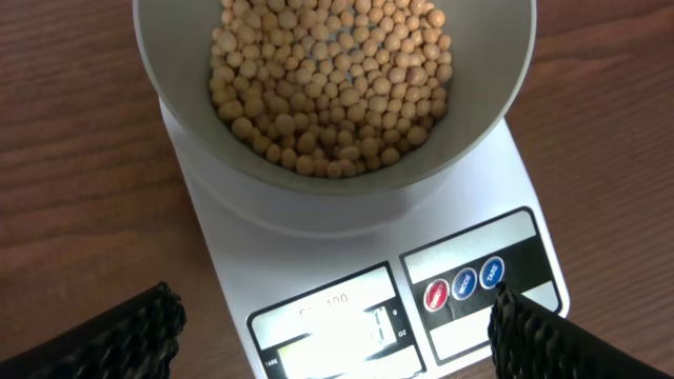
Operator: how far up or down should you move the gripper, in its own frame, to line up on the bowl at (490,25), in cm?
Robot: 7.2 centimetres up
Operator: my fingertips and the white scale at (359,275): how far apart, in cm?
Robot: around 6.0 centimetres
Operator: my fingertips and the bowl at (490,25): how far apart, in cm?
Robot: around 11.0 centimetres
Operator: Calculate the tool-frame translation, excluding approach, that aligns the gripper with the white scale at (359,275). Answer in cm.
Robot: 0.9 centimetres right, then 3.0 centimetres down
